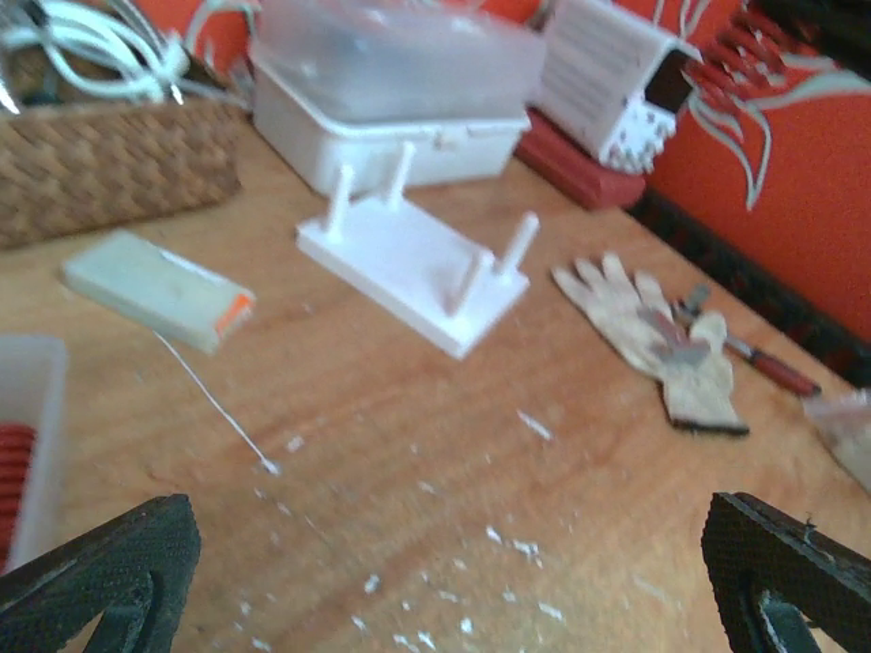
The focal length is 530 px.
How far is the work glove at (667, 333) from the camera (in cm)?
50.0
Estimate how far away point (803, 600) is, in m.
0.069
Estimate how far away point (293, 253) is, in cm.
40.5
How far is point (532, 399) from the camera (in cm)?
37.6
